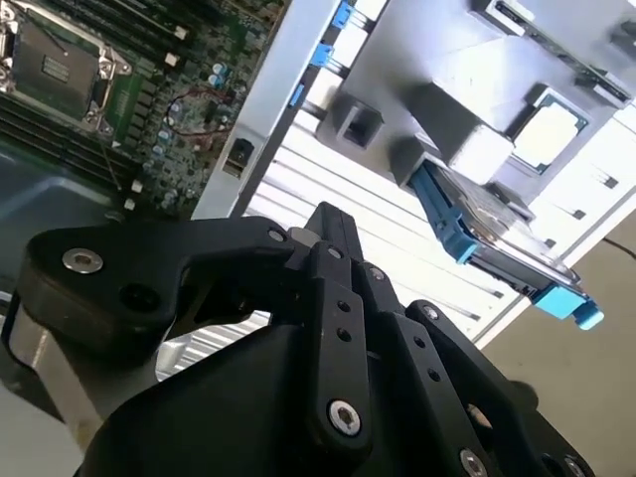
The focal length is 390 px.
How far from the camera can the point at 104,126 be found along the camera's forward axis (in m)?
0.33

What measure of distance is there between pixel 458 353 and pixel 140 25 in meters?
0.31

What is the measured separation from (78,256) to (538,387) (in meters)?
2.14

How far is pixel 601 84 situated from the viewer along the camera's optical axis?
303 millimetres

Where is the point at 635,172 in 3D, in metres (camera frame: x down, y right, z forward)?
(-0.063, 0.305, 0.373)

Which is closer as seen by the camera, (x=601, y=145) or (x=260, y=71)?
(x=260, y=71)

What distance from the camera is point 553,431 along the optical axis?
0.09 meters

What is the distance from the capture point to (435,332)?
4.22 inches

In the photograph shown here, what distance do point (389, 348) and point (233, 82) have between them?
10.88 inches

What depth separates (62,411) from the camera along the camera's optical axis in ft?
0.22

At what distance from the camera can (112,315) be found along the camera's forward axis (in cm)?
6.4

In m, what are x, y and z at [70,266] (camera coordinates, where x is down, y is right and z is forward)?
(0.005, -0.043, 0.069)

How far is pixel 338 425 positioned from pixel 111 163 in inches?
13.90

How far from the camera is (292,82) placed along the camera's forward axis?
0.560 ft

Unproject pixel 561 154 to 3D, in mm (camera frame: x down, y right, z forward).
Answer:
(-76, 222, 354)

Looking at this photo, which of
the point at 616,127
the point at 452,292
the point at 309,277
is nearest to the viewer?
the point at 309,277

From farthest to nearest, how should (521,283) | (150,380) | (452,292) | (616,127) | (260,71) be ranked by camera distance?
1. (452,292)
2. (616,127)
3. (521,283)
4. (260,71)
5. (150,380)

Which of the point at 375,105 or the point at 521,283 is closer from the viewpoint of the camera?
the point at 521,283

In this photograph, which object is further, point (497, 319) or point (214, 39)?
point (497, 319)

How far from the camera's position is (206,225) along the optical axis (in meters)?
0.10

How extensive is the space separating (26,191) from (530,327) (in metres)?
1.74

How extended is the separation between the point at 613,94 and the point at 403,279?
25.0cm

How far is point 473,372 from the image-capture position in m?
0.10
